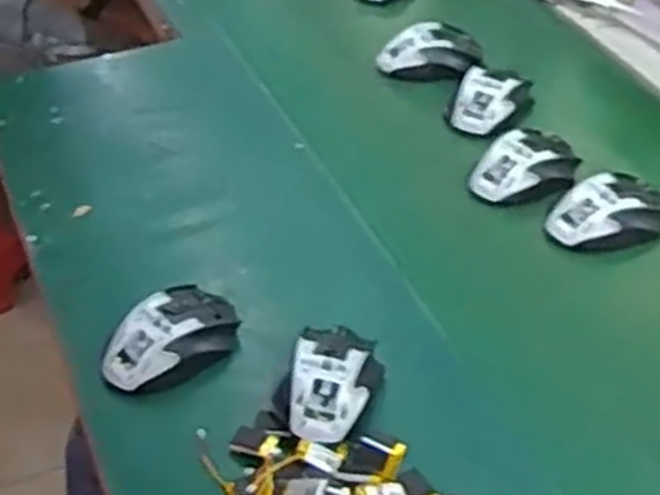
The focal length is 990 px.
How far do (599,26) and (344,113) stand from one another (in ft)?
1.21

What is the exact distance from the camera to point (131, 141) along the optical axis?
1.06 metres

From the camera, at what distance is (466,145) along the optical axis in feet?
3.48

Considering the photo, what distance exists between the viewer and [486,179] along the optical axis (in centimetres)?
97.7

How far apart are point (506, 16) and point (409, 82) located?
0.21 meters

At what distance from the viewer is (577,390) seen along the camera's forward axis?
2.612 ft

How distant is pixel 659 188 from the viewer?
990mm

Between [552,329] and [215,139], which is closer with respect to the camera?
[552,329]

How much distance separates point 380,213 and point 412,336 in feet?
0.57

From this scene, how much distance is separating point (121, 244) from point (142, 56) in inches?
13.52

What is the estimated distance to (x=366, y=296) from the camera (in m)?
0.88

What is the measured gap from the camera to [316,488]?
66.1 cm

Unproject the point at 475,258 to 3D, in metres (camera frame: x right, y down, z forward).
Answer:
(0.134, 0.011, 0.929)

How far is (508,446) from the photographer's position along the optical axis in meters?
0.75

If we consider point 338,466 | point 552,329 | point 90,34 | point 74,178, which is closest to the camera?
point 338,466

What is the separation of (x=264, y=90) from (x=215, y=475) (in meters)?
0.53

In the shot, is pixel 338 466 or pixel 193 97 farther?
pixel 193 97

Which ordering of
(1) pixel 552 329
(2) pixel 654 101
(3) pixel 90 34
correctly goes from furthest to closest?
(3) pixel 90 34 > (2) pixel 654 101 > (1) pixel 552 329

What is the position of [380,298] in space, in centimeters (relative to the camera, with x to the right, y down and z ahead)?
(4.4, 4.5, 87.9)

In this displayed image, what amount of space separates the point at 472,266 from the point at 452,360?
5.14 inches

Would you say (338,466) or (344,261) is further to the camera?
(344,261)

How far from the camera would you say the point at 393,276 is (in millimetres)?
903

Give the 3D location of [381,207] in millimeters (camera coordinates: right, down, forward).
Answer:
(50, -39, 981)
